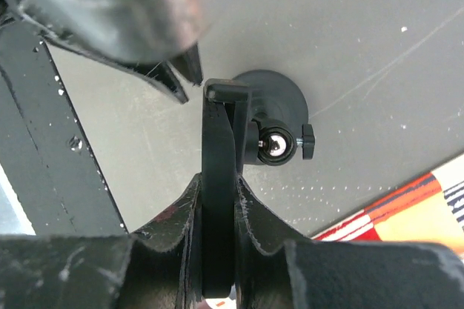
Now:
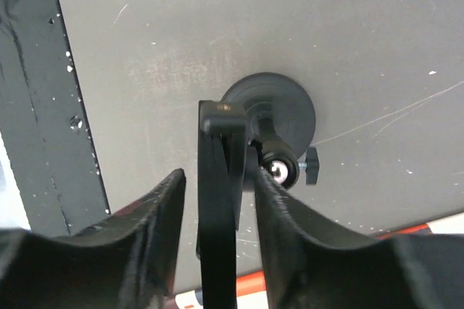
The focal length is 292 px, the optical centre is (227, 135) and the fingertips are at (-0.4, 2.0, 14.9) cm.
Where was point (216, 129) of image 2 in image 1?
[221, 95]
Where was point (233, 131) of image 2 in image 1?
[236, 99]
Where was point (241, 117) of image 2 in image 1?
[242, 87]
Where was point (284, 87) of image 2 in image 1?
[269, 79]
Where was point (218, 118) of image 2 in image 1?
[221, 87]
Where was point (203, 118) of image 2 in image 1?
[207, 88]
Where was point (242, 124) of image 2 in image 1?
[244, 92]
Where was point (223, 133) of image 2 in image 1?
[226, 103]
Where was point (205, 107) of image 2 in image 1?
[209, 81]
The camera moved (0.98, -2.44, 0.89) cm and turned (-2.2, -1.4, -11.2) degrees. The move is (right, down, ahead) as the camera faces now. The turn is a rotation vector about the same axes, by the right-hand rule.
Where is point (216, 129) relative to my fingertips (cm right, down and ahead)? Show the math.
Same point in image 1: (221, 95)
Lens distortion: small
Without the rotation = (221, 95) rotated by (2.2, 1.4, 11.2) degrees = (237, 84)
Disparity in y = 84 − 129 = -45 px
Pixels from centre = 84 − 135 = -51 px
Depth = (focal length × move down − pixels from centre × move ahead) ÷ disparity = (292 × (-2.44) − (-51) × 0.89) ÷ (-45) = (-712.48 − (-45.39)) ÷ (-45) = -667.09 ÷ (-45) = 14.8 cm
Right of the camera = (x − centre x) × depth ÷ focal length = (216 − 227) × 14.8 ÷ 292 = -0.6 cm
Down from the camera = (y − centre y) × depth ÷ focal length = (129 − 135) × 14.8 ÷ 292 = -0.3 cm
Offset = (right, down, depth) − fingertips = (-0.6, -0.3, 14.8) − (-0.4, 2.0, 14.9) = (-0.2, -2.3, -0.1) cm
Between the fingers? no
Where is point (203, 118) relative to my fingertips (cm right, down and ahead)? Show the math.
Same point in image 1: (207, 88)
Lens distortion: small
Without the rotation = (207, 88) rotated by (2.2, 1.4, 11.2) degrees = (225, 74)
Disparity in y = 74 − 118 = -44 px
Pixels from centre = 74 − 135 = -61 px
Depth = (focal length × move down − pixels from centre × move ahead) ÷ disparity = (292 × (-2.44) − (-61) × 0.89) ÷ (-44) = (-712.48 − (-54.29)) ÷ (-44) = -658.19 ÷ (-44) = 15.0 cm
Right of the camera = (x − centre x) × depth ÷ focal length = (203 − 227) × 15.0 ÷ 292 = -1.2 cm
Down from the camera = (y − centre y) × depth ÷ focal length = (118 − 135) × 15.0 ÷ 292 = -0.9 cm
Offset = (right, down, depth) − fingertips = (-1.2, -0.9, 15.0) − (-0.4, 2.0, 14.9) = (-0.8, -2.9, 0.1) cm
Between the fingers? no
